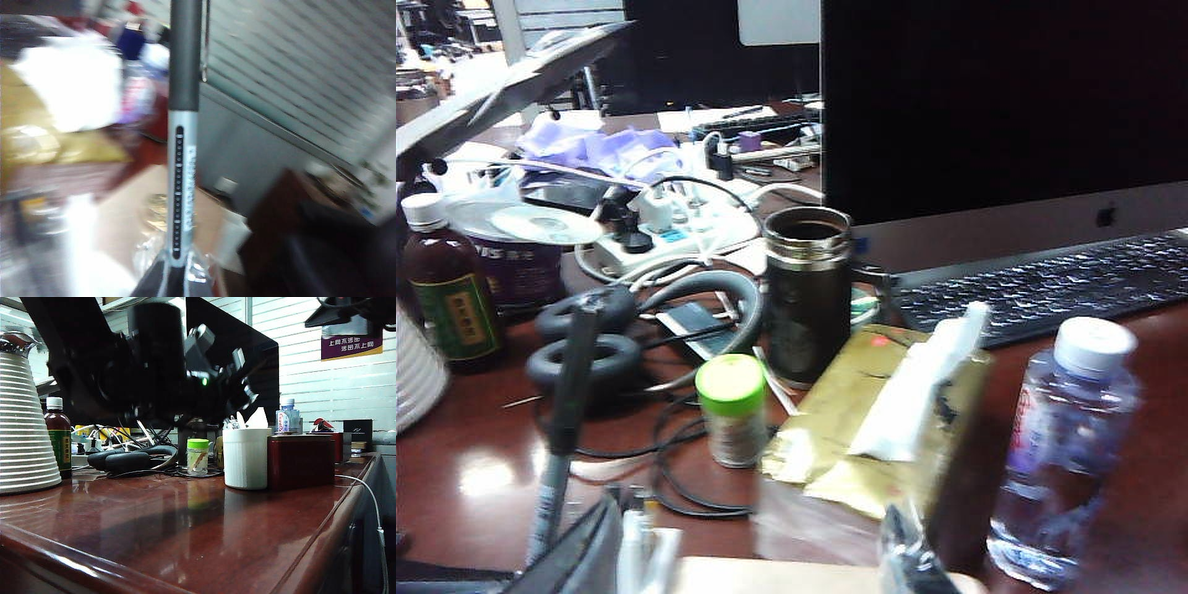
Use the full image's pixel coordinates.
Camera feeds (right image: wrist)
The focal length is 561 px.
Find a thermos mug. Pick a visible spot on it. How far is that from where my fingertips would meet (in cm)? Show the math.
Where the fingertips would meet: at (746, 514), depth: about 9.6 cm
Thermos mug: at (808, 298), depth: about 48.2 cm
Ahead = object depth - fingertip depth = 48.2 - 9.6 = 38.6 cm
Right of the fingertips: about 1.7 cm
Down from the fingertips: about -3.4 cm
Straight-line distance = sqrt(ahead^2 + right^2 + down^2) = sqrt(38.6^2 + 1.7^2 + (-3.4)^2) = 38.8 cm
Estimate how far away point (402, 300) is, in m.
0.573
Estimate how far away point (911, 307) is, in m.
0.612
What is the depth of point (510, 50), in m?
2.286
